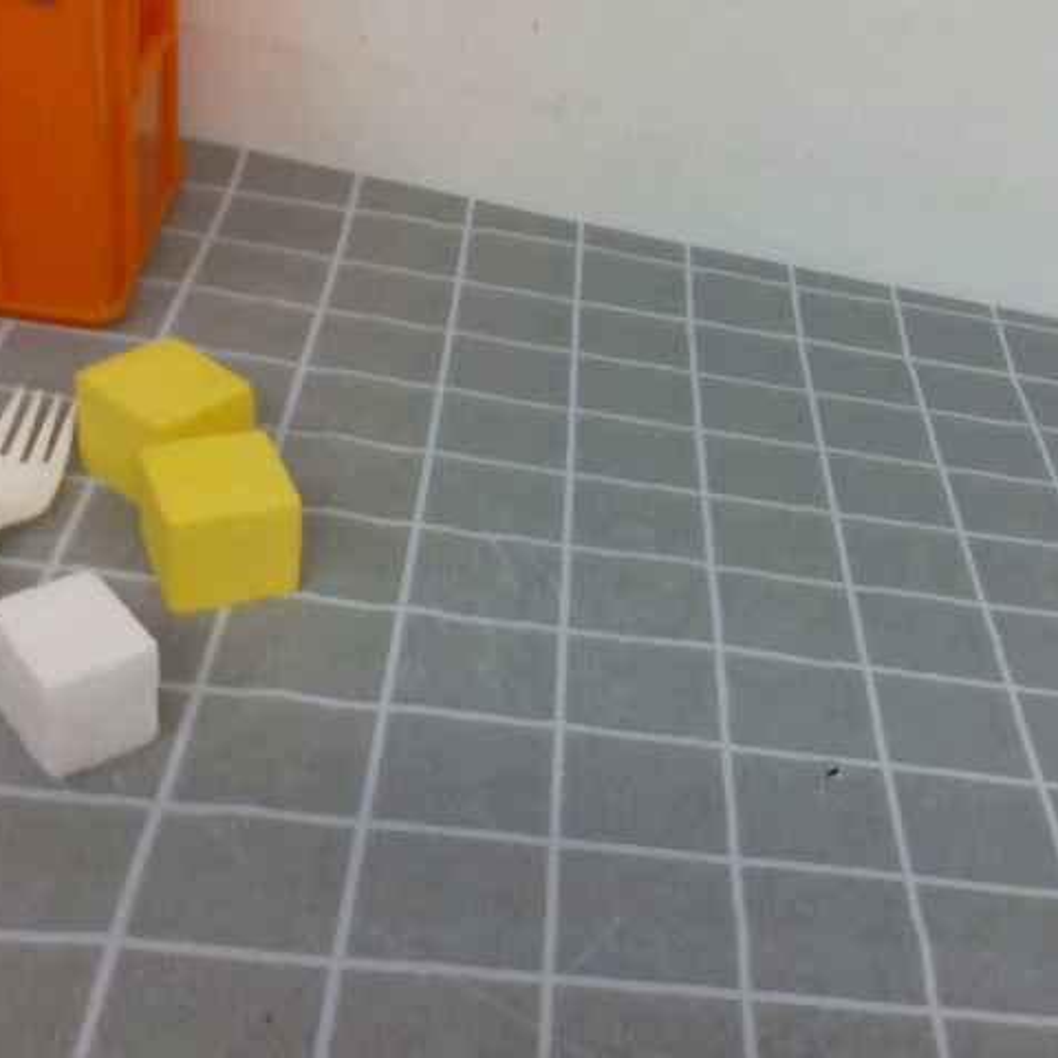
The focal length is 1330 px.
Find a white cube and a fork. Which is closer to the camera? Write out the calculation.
White cube: pixel (76, 662), depth ≈ 30.6 cm
Fork: pixel (20, 472), depth ≈ 39.2 cm
Depths: 30.6 < 39.2
Closer to the camera: white cube
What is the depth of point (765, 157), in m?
0.581
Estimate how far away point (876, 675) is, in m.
0.418
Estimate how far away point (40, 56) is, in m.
0.395
